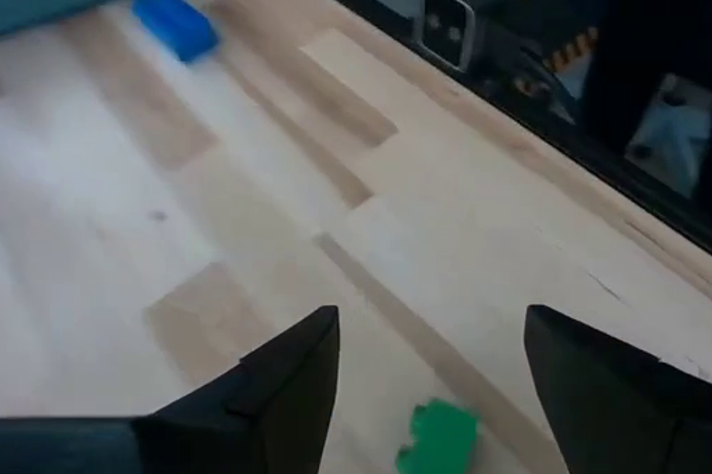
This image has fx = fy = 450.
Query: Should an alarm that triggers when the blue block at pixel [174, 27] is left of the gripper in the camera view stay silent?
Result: no
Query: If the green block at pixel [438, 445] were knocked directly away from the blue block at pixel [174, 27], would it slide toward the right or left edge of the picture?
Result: right
